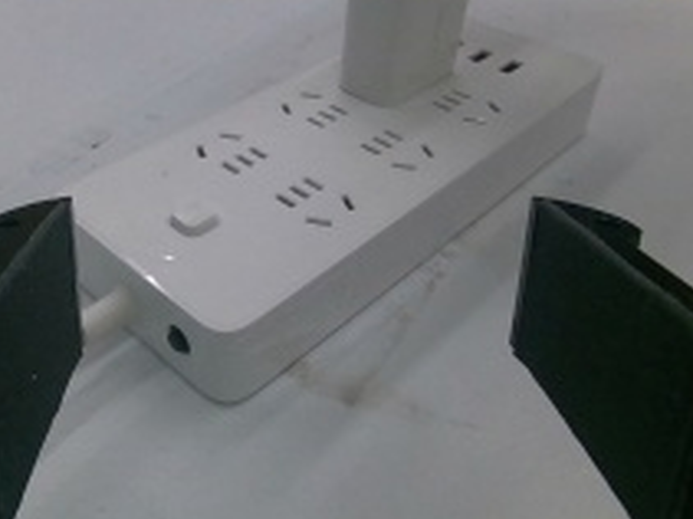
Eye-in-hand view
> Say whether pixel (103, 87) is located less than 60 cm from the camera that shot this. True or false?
true
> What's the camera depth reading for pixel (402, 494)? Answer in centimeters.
18.4 cm
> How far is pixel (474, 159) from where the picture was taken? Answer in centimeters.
25.0 cm
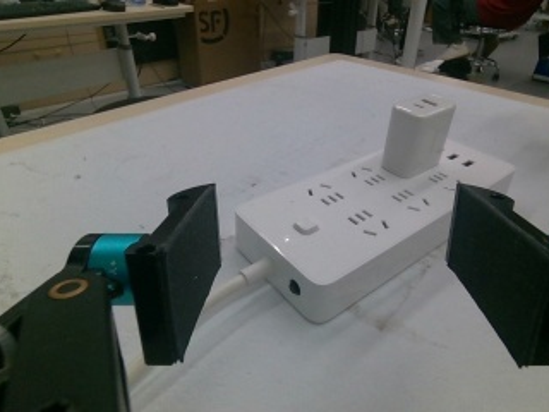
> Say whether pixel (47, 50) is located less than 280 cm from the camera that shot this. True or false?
true
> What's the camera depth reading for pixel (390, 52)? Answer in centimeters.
286.6 cm
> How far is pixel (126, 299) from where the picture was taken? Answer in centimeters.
8.2 cm
